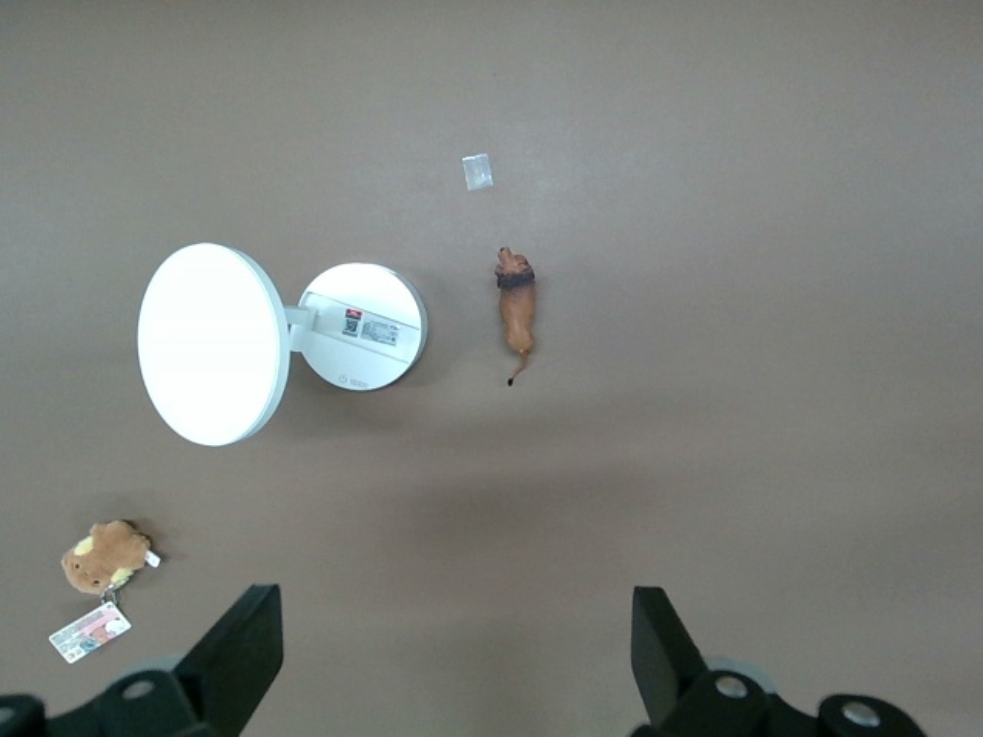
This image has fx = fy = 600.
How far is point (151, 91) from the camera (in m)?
0.55
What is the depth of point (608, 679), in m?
0.63
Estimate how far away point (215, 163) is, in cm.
56.0
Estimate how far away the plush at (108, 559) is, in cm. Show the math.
Actual size: about 5.6 cm
Opposite edges: (88, 538), (127, 579)
Apparent size = sqrt((127 - 88)^2 + (579 - 538)^2) = 57 px
Distance = focal length * actual size / apparent size = 600 * 5.6 / 57 = 58.9 cm
